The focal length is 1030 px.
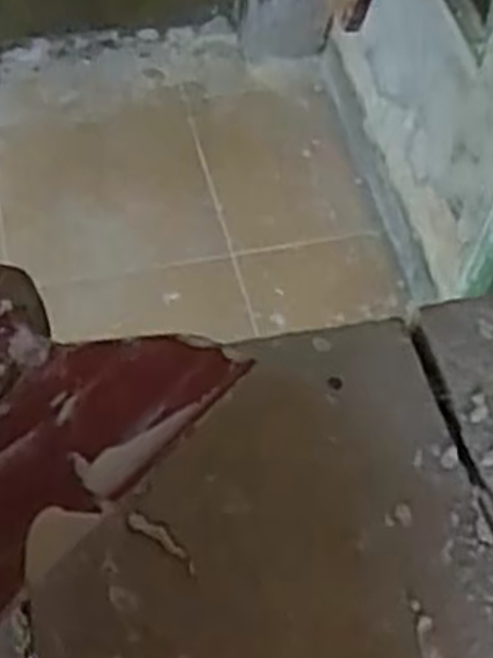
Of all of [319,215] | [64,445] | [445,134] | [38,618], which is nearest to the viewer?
[64,445]

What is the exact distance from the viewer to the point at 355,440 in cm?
36.6

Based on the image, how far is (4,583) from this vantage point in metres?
0.233

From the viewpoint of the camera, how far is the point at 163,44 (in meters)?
1.937

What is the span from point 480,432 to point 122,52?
163.7cm

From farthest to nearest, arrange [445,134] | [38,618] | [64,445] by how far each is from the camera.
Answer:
[445,134] → [38,618] → [64,445]

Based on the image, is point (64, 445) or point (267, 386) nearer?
point (64, 445)

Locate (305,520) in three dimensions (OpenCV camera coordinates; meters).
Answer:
(0.019, 0.063, 0.347)

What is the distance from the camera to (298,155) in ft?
6.182

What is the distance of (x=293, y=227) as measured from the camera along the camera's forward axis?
1832mm

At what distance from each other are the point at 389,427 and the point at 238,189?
1.507m

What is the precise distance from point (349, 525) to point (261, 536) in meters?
0.029

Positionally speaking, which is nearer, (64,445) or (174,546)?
(64,445)

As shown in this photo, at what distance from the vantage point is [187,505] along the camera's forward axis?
34.4 cm

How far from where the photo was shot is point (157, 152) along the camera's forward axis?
1.874m

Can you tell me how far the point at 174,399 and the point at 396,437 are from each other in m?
0.125

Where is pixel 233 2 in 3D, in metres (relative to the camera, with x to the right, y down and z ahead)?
(-0.024, -0.602, 1.873)

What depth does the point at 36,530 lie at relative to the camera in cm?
24.1

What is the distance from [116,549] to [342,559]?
0.073 metres

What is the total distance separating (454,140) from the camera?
1.546 m

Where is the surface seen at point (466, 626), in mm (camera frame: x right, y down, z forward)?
(67, 91, 330)

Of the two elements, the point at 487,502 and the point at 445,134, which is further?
the point at 445,134
